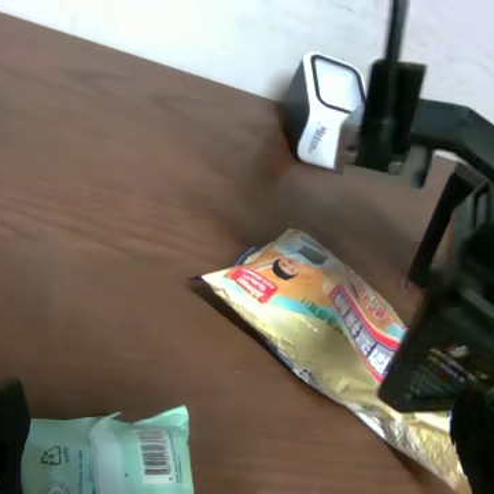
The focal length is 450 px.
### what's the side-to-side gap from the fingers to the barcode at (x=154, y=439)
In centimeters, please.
Roughly 3.8 cm left for the barcode at (x=154, y=439).

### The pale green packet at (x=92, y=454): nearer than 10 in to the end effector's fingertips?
Yes.

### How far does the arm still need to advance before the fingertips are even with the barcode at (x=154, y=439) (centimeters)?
The barcode at (x=154, y=439) is 7.6 cm ahead.

